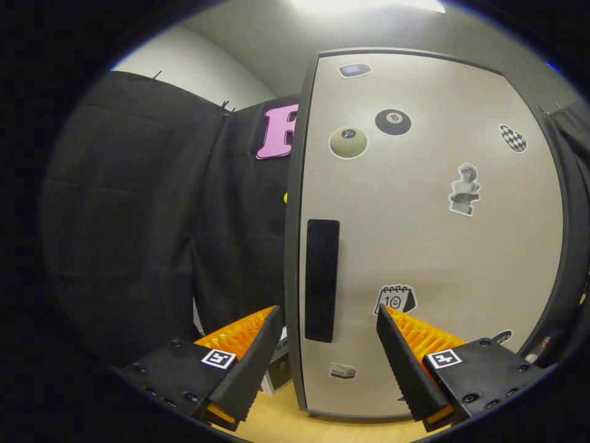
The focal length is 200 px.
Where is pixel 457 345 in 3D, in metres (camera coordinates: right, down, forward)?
(0.081, 0.076, 0.059)

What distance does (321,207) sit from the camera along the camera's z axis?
20.7 centimetres

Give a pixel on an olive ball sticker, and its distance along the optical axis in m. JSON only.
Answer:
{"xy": [348, 143], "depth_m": 0.202}

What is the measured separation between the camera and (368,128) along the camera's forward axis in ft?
0.64

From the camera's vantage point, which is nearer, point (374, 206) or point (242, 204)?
point (374, 206)

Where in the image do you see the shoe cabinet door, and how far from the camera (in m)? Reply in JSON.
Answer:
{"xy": [428, 245], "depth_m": 0.162}

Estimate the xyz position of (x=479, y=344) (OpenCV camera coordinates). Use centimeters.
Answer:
(8.3, 6.9, 4.6)

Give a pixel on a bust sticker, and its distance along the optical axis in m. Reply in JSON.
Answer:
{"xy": [466, 189], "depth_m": 0.148}

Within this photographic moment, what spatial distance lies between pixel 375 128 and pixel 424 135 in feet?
0.19

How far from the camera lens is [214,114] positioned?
38.01 inches

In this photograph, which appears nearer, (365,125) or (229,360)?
(229,360)

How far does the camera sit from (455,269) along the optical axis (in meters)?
0.15

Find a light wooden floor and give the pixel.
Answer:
(329,427)

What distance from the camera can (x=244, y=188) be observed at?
2.906 ft

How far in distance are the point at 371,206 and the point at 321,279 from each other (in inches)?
3.81

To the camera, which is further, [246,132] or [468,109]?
[246,132]

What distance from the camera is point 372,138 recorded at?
192mm

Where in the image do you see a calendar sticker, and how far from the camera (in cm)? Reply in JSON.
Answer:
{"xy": [396, 299], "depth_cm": 17.0}

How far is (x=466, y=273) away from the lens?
0.466 feet

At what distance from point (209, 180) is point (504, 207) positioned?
1063 millimetres

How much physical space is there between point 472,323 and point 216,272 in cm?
92.1

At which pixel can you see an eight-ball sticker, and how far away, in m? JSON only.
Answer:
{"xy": [393, 122], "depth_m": 0.183}

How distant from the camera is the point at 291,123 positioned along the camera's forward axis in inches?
35.67
